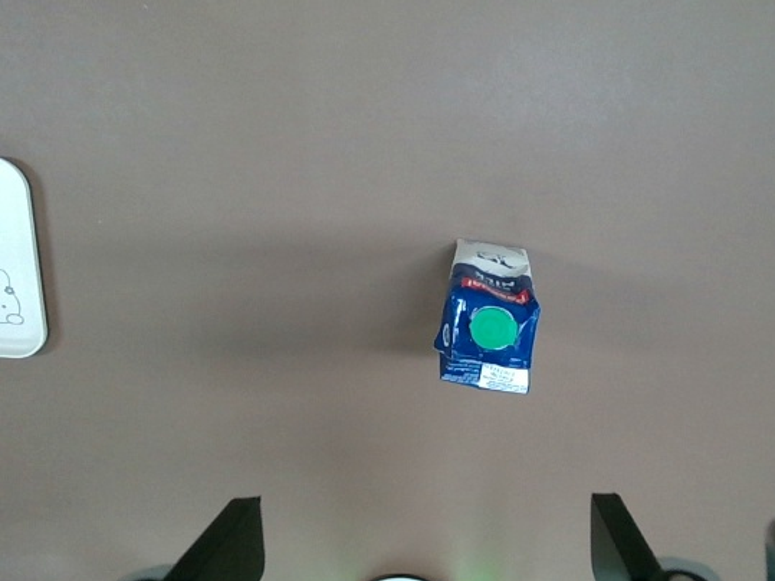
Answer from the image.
* **end-effector offset to the carton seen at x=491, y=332:** right 3.3 cm / up 0.7 cm / forward 25.1 cm
